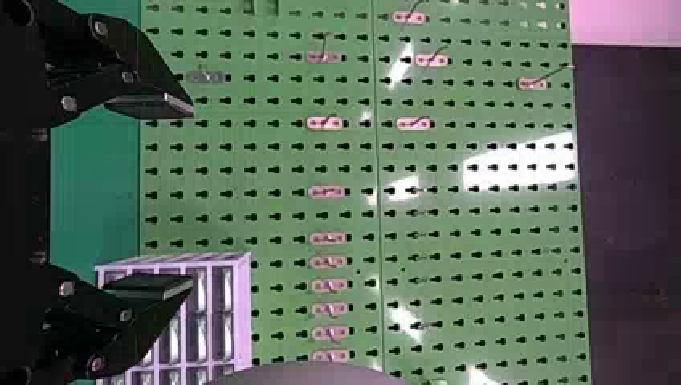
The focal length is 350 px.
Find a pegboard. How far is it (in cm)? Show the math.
Location: (439, 161)
Endpoints: (142, 192), (579, 192)
Apparent size = 579 - 142 = 437 px
Real size ≈ 98.3 cm
Depth = focal length · real size / apparent size = 350 · 98.3 / 437 = 78.7 cm
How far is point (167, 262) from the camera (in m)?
0.57
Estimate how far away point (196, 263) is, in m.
0.56
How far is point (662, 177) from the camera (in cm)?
92.2
